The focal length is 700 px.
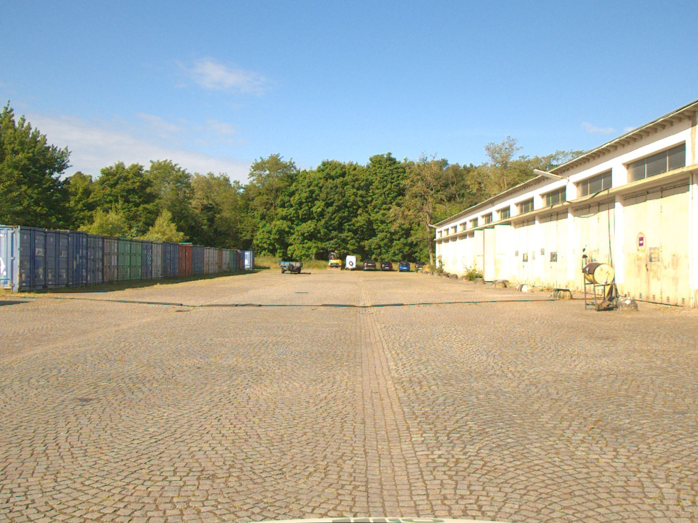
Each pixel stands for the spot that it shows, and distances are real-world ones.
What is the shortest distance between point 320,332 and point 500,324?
15.1ft

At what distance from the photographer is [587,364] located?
1038cm

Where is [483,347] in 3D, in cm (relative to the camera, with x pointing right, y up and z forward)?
(242, -148, 1270)

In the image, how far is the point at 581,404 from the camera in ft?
24.5

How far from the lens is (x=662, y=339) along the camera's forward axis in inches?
516

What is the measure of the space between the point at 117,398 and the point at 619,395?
220 inches

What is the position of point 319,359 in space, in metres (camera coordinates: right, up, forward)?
(-0.48, -1.51, 11.37)

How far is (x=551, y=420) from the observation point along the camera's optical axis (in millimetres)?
6682

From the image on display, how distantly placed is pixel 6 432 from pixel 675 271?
20.7 metres

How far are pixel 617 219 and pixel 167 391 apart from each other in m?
22.3

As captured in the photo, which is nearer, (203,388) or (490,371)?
(203,388)

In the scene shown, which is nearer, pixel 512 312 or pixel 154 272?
pixel 512 312

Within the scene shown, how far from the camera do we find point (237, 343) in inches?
524

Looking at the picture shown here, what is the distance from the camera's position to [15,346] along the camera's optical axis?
43.3 feet

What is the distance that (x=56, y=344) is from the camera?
1369cm

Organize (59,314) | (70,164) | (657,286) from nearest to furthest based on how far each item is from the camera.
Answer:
(59,314), (657,286), (70,164)

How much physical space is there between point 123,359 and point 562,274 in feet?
88.7

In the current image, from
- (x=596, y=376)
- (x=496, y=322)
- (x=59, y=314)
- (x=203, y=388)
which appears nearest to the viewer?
(x=203, y=388)

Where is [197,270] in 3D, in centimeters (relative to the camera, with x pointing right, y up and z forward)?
(-1345, -81, 6276)

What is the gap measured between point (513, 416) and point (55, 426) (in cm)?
438

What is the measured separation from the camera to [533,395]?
8206mm

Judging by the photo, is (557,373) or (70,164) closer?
(557,373)

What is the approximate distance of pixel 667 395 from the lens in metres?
7.89
